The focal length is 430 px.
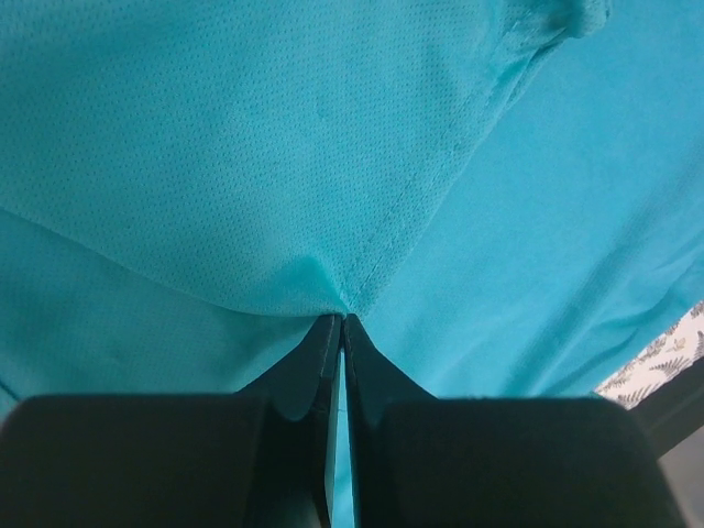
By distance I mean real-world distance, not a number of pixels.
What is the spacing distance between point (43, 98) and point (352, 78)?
0.254 ft

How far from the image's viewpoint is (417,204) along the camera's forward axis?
0.147m

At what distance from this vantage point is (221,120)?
11.3 centimetres

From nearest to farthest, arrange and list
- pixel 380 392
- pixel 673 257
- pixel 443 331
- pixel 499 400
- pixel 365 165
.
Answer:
pixel 499 400 → pixel 380 392 → pixel 365 165 → pixel 443 331 → pixel 673 257

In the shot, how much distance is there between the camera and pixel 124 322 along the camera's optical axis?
13.0cm

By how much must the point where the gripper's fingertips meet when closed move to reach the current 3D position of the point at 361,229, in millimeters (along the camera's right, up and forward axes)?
(7, 31, -5)

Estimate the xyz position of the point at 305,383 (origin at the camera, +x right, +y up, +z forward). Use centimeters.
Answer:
(-0.7, -2.2, 8.3)

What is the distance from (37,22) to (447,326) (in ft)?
0.536

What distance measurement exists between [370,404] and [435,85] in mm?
101

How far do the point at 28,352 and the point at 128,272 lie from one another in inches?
1.48

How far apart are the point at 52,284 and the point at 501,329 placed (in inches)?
7.01

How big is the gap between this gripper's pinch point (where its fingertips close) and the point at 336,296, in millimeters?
8

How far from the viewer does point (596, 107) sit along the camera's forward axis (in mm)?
161

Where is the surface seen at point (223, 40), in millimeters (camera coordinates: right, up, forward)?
(-29, 56, 105)

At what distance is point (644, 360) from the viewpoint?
0.931 feet

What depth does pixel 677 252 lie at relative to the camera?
227mm

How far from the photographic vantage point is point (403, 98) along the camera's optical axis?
0.427 ft

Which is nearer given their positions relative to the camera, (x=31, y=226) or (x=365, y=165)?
(x=31, y=226)

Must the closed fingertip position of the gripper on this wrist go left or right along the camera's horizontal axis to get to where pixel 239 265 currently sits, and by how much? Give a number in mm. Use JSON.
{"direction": "left", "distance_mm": 30}

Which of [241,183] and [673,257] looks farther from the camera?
[673,257]

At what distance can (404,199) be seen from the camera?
0.145 metres

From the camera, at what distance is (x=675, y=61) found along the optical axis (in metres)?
0.164

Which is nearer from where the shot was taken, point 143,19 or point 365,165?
point 143,19

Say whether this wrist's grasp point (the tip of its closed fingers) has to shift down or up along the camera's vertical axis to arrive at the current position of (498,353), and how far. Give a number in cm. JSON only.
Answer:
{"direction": "down", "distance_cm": 2.4}

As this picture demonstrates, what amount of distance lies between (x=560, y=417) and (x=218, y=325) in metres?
0.125

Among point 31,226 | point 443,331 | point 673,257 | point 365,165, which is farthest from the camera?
point 673,257

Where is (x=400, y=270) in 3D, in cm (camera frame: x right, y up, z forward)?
(2.1, -0.1, 15.9)
